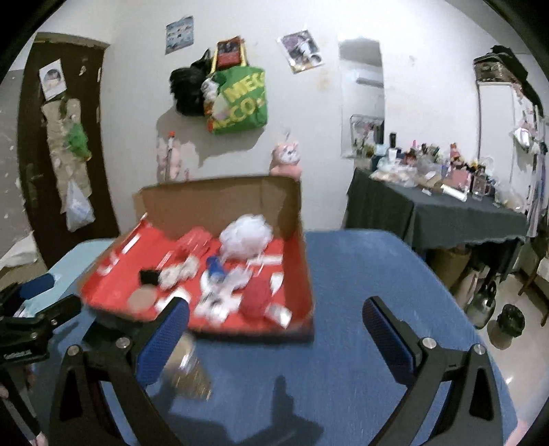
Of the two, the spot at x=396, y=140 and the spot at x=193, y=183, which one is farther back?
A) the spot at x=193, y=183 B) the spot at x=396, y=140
B

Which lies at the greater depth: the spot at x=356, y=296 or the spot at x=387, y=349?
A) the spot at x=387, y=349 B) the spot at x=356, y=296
B

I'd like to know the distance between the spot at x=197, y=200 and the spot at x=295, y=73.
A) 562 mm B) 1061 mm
B

